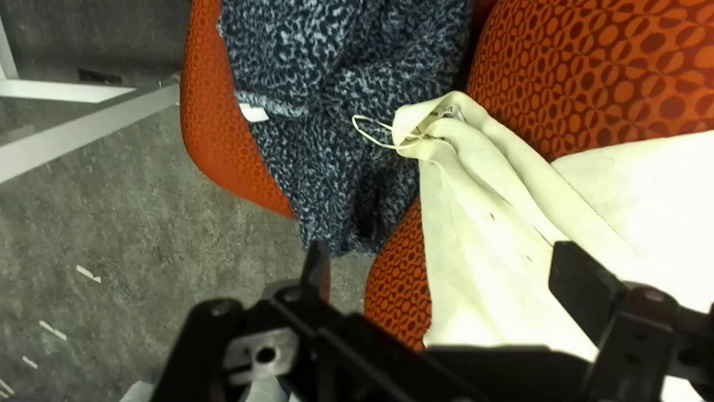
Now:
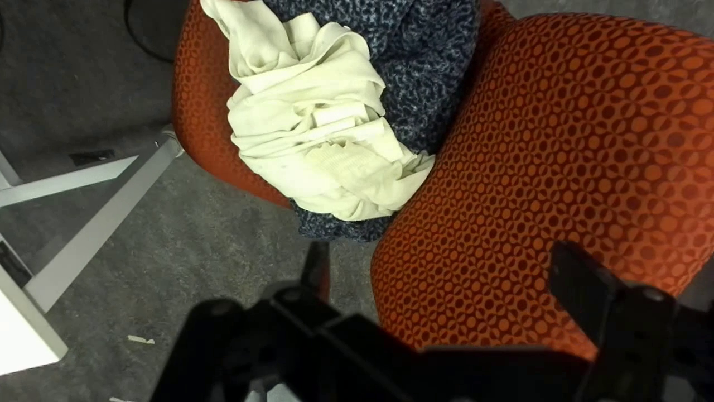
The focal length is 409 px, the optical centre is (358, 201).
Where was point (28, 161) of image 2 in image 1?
[37, 62]
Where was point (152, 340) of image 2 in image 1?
[98, 278]
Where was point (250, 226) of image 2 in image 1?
[230, 199]
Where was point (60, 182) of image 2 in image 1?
[54, 89]
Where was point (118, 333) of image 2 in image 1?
[68, 260]
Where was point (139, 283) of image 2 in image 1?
[105, 217]
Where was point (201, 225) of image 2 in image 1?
[182, 181]
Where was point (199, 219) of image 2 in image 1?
[183, 175]
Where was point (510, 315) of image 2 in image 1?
hidden
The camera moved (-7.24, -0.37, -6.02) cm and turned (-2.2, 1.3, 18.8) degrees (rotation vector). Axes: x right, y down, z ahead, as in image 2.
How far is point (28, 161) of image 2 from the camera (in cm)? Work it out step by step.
Match in image 1: (37, 62)
Lens distortion: small
Corrected for the turn = (37, 62) rotated by (2.2, -1.3, -18.8) degrees = (-12, 158)
Shift in x = -12 - 28 = -40 px
Pixels from centre = -12 - 358 = -370 px
Depth = (focal length * move right - pixels from centre * move ahead) / shift = (409 * (-7.24) - (-370) * (-6.02)) / (-40) = (-2961.16 - 2227.4) / (-40) = -5188.56 / (-40) = 129.7 cm
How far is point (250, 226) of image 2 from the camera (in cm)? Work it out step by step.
Match in image 1: (230, 199)
Lens distortion: small
Corrected for the turn = (230, 199) rotated by (2.2, -1.3, -18.8) degrees = (224, 227)
Shift in x = 224 - 250 = -26 px
Pixels from centre = 224 - 358 = -134 px
Depth = (focal length * move right - pixels from centre * move ahead) / shift = (409 * (-7.24) - (-134) * (-6.02)) / (-26) = (-2961.16 - 806.68) / (-26) = -3767.84 / (-26) = 144.9 cm
